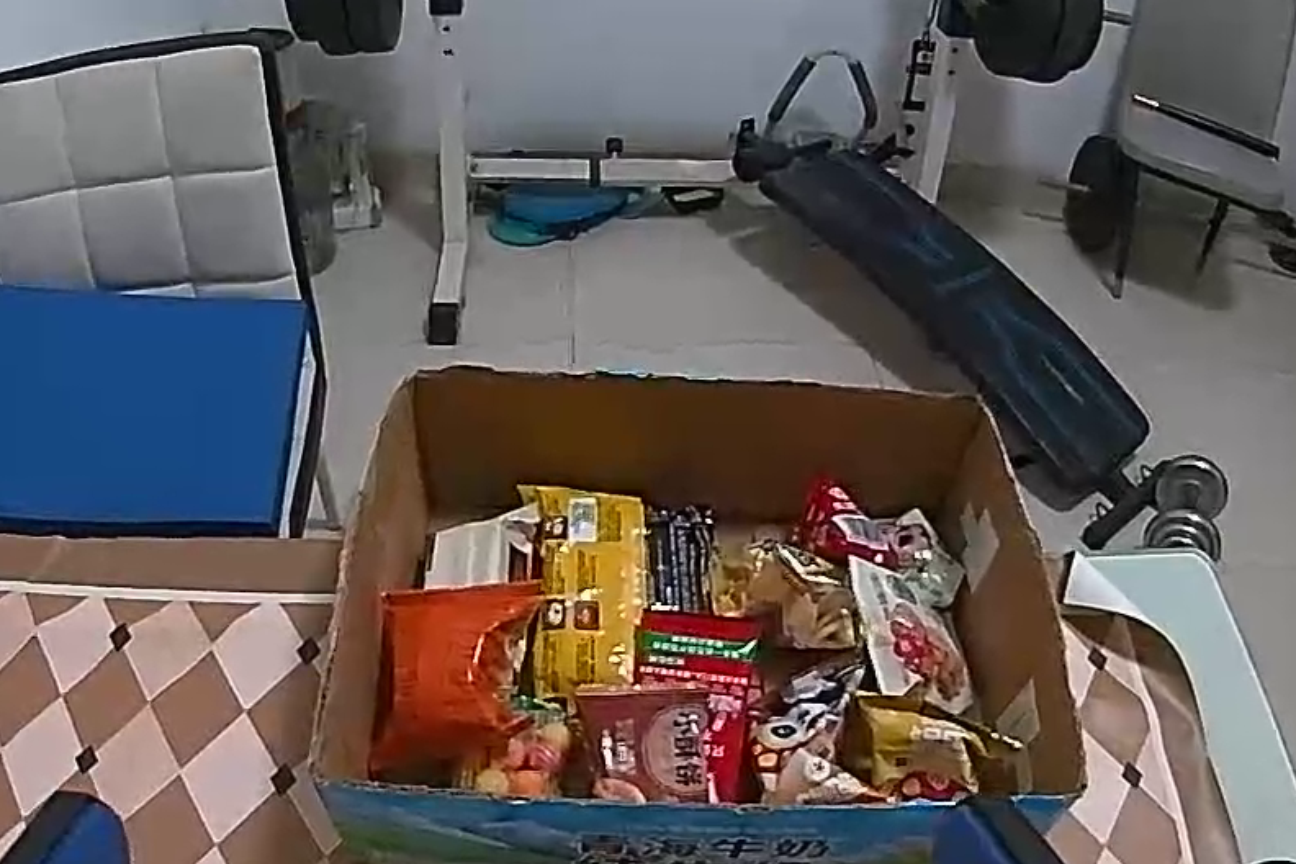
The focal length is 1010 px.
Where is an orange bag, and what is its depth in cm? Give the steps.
Pixel: (454, 665)
Endpoints: (447, 761), (463, 588)
Apparent size = √((463 - 447)² + (761 - 588)²) = 174 px
Physical size ≈ 8.4 cm
Depth = focal length × physical size / apparent size = 1010 × 8.4 / 174 = 48.8 cm
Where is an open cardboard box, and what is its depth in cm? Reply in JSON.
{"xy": [1018, 607], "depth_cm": 47.2}
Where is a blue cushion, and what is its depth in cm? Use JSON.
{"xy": [110, 411], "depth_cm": 100.0}
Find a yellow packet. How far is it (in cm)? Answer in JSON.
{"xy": [588, 607], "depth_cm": 52.8}
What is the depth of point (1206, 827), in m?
0.460
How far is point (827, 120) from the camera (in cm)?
204.6
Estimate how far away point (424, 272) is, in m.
2.078
